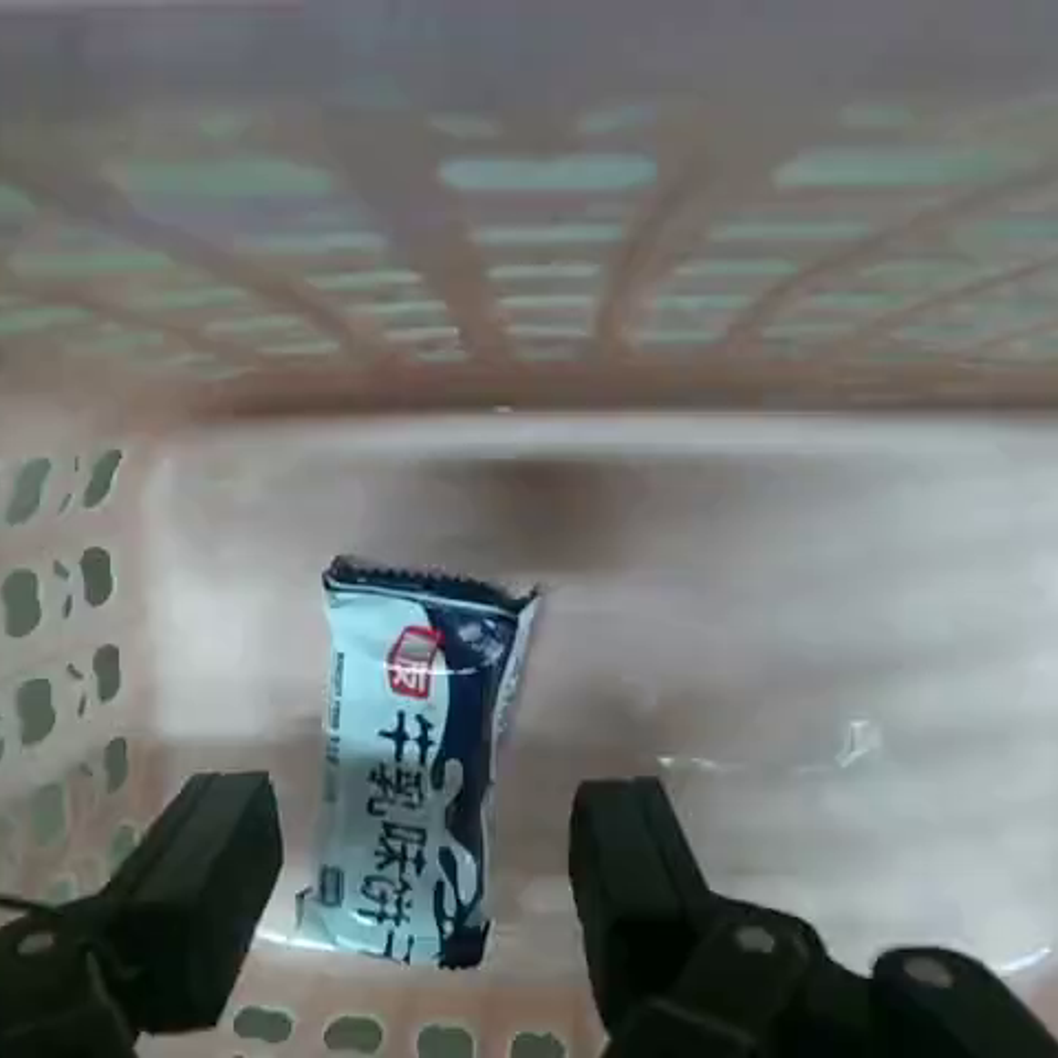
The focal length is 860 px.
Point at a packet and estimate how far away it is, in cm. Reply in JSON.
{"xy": [419, 752], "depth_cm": 18.8}
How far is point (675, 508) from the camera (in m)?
0.196
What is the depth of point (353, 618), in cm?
19.1
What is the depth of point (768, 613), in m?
0.199
